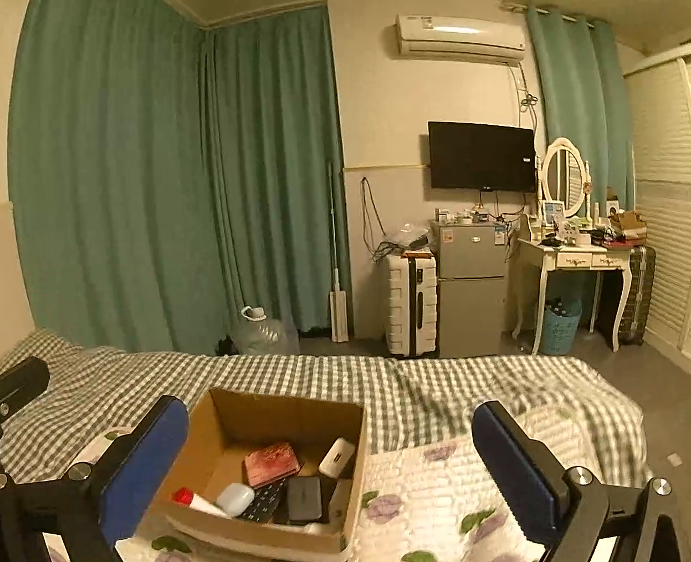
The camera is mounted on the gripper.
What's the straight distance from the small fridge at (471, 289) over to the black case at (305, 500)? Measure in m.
about 1.71m
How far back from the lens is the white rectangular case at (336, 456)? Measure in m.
about 0.38m
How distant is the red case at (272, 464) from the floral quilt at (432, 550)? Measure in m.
about 0.23m
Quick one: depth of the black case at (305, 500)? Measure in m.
about 0.34m
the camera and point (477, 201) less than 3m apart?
yes
